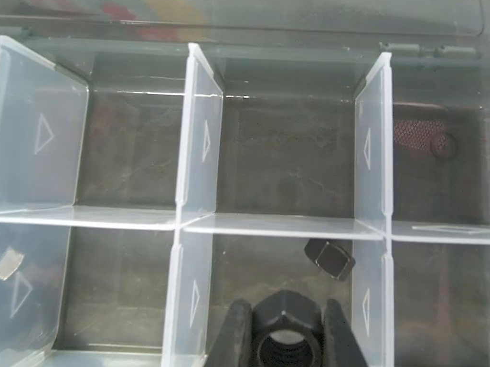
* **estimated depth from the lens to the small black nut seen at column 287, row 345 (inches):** 3.4
